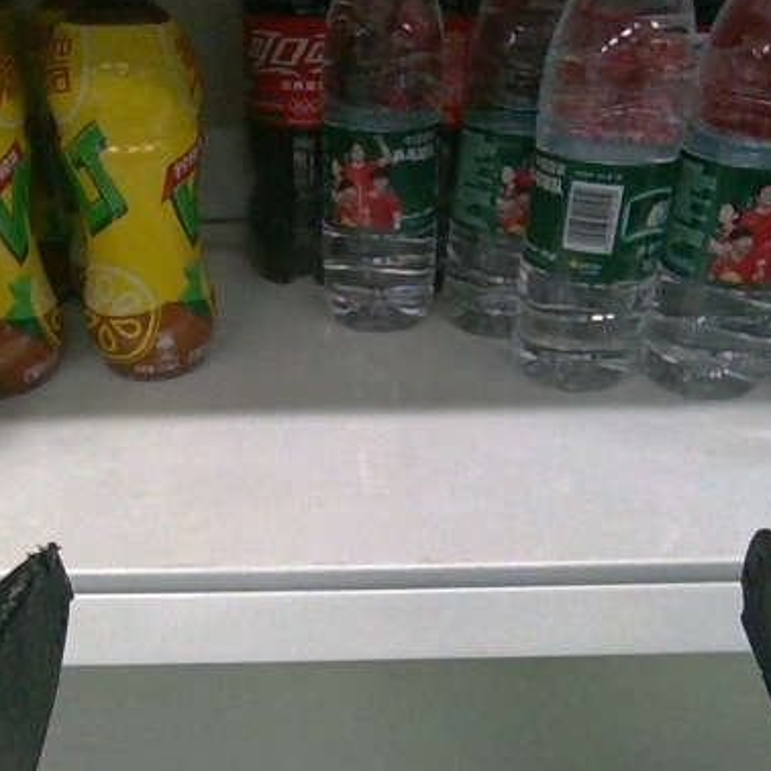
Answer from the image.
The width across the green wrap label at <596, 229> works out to 0.06m.
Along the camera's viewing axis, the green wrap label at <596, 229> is 0.37m out.
